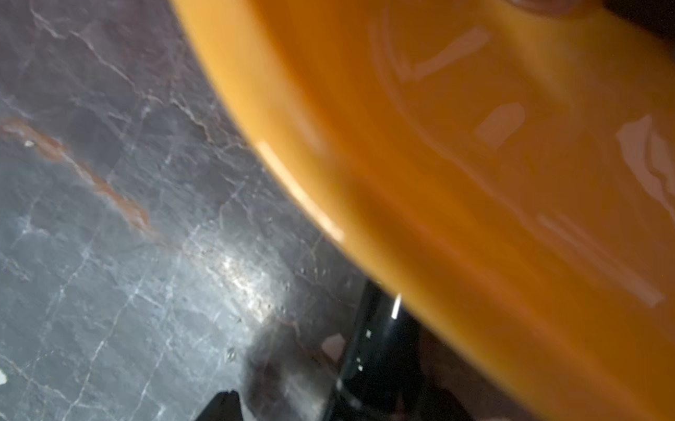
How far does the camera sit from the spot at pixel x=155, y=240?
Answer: 101 millimeters
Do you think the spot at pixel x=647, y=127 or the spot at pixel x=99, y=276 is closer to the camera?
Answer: the spot at pixel x=647, y=127
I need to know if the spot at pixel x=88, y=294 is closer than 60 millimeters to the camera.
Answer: no
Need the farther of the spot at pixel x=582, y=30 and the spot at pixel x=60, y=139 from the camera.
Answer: the spot at pixel x=60, y=139
